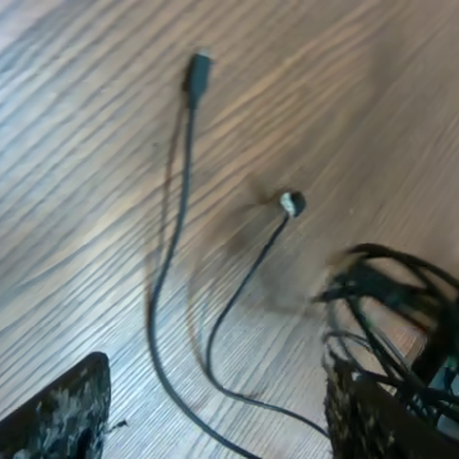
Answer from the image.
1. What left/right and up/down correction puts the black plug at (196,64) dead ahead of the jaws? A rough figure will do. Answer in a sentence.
Slide 2 centimetres left and 5 centimetres up.
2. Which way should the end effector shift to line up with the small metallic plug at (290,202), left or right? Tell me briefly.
Right, no doubt.
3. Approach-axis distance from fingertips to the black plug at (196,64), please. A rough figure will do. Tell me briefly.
Around 20 centimetres forward.
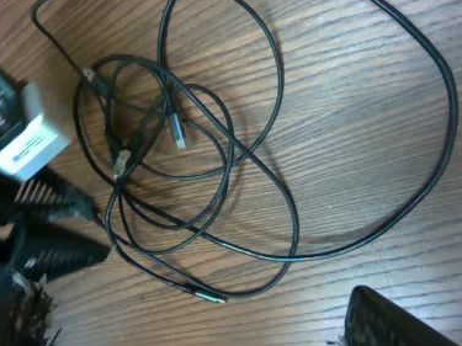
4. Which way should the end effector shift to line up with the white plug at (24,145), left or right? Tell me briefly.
Left, no doubt.
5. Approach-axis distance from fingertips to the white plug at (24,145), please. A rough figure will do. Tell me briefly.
Around 12 centimetres forward.
